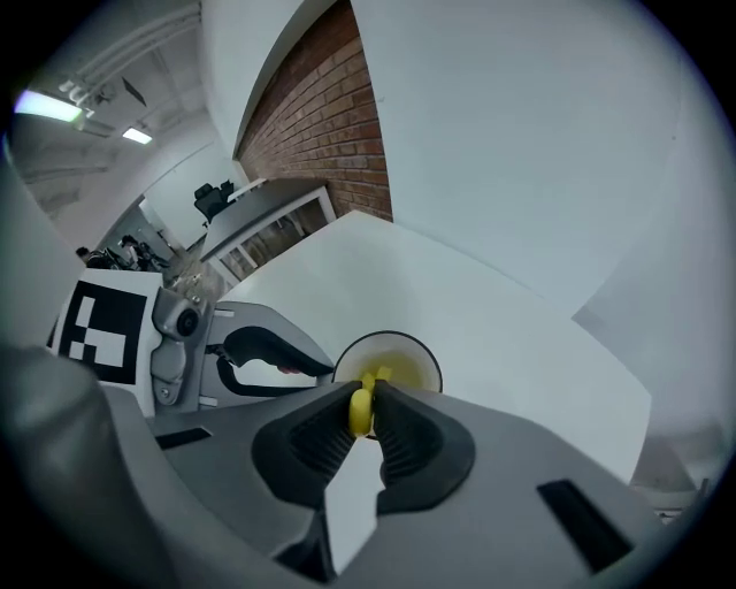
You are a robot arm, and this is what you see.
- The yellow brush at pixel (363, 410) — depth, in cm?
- 9.4 cm
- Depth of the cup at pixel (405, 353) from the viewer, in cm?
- 13.1 cm
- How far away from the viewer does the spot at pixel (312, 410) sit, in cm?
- 7.0 cm
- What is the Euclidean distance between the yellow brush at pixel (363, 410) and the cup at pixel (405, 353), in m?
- 0.054 m
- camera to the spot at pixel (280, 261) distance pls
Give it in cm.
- 39.5 cm
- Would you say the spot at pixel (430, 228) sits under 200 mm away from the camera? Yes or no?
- no
